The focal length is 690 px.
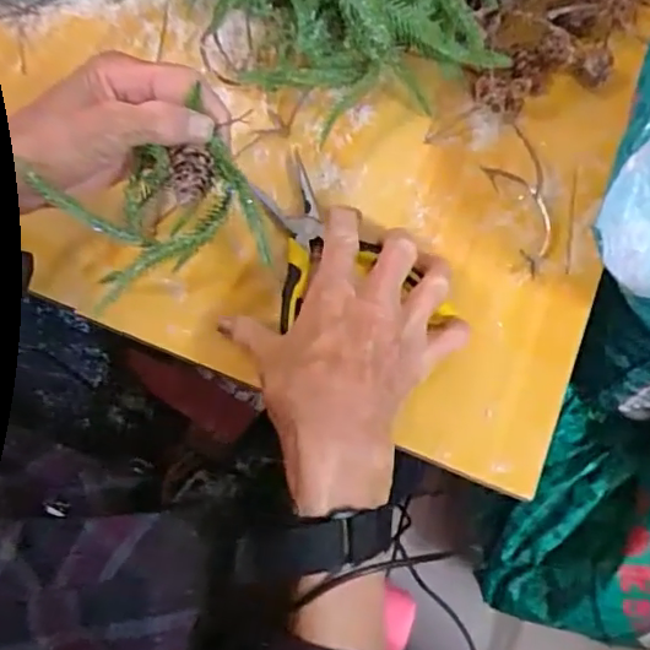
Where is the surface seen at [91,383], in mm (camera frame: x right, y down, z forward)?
(-185, 46, 545)

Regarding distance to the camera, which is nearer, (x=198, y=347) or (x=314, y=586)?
(x=314, y=586)

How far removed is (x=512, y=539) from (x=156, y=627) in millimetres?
443

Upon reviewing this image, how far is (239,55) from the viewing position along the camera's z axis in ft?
1.60

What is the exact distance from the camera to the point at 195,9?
0.50 m

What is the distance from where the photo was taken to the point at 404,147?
466 millimetres

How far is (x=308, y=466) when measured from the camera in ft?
1.04

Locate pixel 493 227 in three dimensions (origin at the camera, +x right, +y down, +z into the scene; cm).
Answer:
(11.0, -6.3, 44.7)

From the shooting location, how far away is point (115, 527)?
0.37 m

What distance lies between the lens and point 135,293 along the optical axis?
16.96 inches

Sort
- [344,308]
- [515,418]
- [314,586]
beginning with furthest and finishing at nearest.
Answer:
[515,418], [344,308], [314,586]

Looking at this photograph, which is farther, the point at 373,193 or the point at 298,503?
the point at 373,193

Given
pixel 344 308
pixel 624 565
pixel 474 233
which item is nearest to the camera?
pixel 344 308

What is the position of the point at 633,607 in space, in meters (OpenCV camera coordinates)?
(0.292, 0.267, 0.649)

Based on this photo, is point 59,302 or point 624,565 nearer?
point 59,302

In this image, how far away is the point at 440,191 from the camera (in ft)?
1.50

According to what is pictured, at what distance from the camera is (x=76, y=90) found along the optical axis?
1.137 feet

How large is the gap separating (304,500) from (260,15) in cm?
34.5

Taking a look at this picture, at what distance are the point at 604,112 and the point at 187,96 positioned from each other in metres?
0.30

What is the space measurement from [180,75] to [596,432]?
568 mm

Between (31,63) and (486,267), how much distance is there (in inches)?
13.49

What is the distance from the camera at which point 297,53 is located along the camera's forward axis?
1.501 ft

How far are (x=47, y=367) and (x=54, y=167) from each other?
9.39 inches
